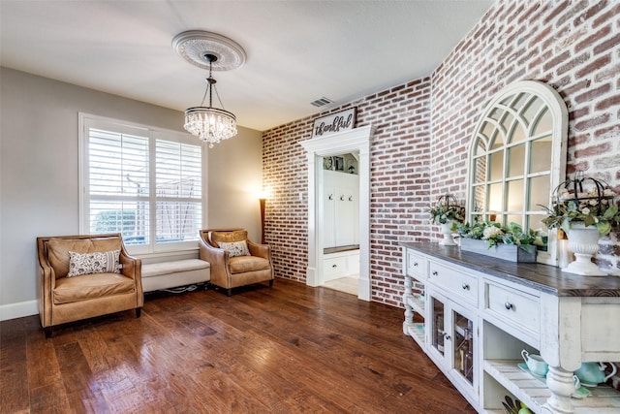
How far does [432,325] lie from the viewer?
7.13 ft

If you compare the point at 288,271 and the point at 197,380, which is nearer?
the point at 197,380

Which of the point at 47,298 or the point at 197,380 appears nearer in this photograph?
the point at 197,380

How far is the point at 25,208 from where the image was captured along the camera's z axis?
10.4 feet

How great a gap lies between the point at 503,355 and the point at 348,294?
2.50 meters

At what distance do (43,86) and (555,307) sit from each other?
5026 mm

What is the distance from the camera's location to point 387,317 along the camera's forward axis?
3111 mm

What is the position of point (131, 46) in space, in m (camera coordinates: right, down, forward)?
(-1.70, -1.53, 2.64)

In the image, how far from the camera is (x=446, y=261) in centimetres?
193

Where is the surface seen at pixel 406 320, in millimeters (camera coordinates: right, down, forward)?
(939, 1104, 2695)

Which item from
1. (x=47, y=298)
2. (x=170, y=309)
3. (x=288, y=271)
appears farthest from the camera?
(x=288, y=271)

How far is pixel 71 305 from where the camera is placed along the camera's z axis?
2719 mm

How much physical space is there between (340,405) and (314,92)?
11.1 ft

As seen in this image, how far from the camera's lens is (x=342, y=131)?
3.96 metres

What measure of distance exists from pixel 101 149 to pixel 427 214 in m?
4.25

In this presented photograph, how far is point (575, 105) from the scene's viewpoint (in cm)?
144

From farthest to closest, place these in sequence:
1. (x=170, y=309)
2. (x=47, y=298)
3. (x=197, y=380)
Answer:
(x=170, y=309)
(x=47, y=298)
(x=197, y=380)

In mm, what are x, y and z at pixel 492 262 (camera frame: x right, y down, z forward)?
(1084, 328, 1644)

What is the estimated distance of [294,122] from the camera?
4.82 m

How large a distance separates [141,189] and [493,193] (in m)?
4.28

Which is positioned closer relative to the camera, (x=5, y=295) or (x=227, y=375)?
(x=227, y=375)

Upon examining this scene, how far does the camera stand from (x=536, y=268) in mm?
1467

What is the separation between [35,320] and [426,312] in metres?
4.06
